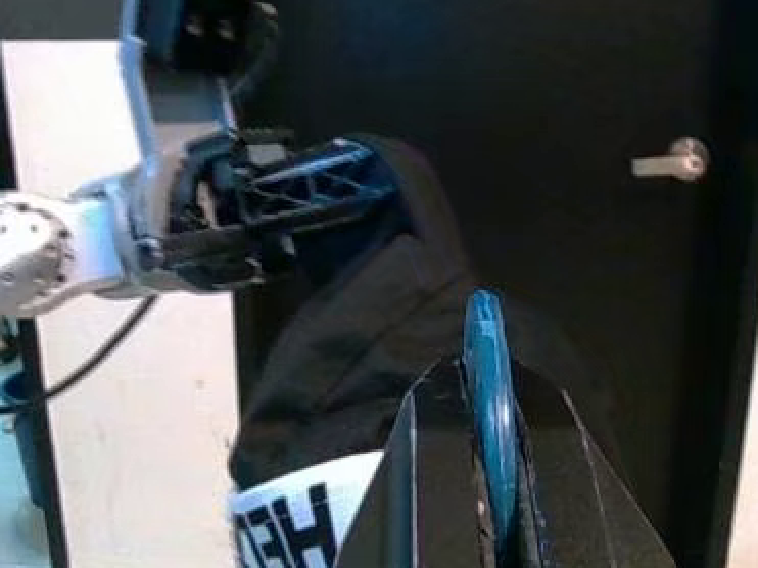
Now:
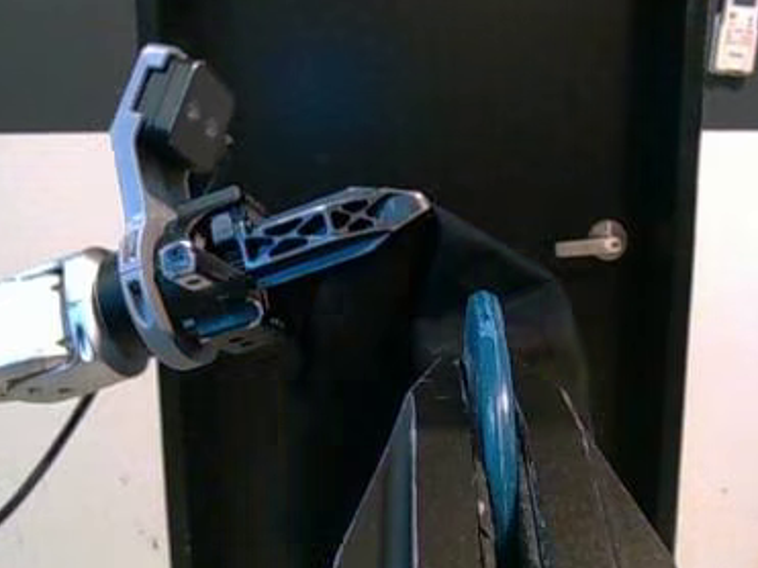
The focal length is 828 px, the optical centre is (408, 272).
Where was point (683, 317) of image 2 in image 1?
out of view
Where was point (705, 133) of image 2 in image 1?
out of view
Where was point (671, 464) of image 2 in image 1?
[741, 390]
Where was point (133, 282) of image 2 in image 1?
moved
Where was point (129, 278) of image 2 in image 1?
moved
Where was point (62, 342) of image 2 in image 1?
moved
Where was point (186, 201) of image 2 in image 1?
moved
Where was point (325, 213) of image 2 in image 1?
moved
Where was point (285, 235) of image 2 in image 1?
moved
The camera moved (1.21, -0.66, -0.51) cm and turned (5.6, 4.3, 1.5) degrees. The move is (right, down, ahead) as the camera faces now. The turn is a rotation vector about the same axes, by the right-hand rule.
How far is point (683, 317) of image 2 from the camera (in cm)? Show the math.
Same point in image 1: out of view, so can't triangulate
Estimated depth ≈ 119.0 cm
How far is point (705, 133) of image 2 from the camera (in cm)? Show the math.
Same point in image 1: out of view, so can't triangulate
Estimated depth ≈ 113.3 cm
